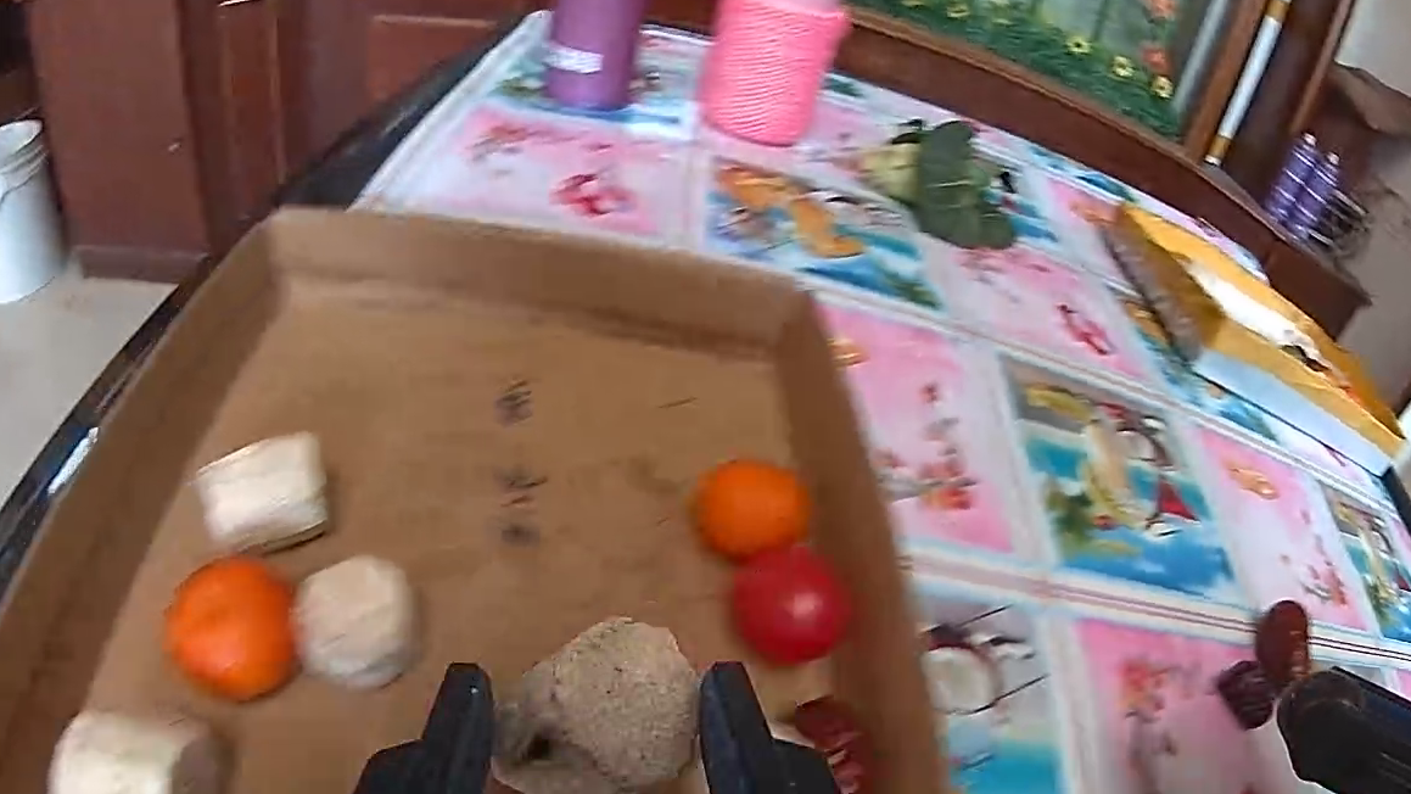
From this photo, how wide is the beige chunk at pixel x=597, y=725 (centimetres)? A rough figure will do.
3cm
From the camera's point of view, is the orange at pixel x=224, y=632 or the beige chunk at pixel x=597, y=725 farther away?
the orange
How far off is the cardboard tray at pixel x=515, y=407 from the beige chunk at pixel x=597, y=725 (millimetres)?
144mm
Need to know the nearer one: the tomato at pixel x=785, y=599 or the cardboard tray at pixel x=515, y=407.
the tomato
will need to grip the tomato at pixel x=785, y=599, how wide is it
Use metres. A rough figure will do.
0.03m
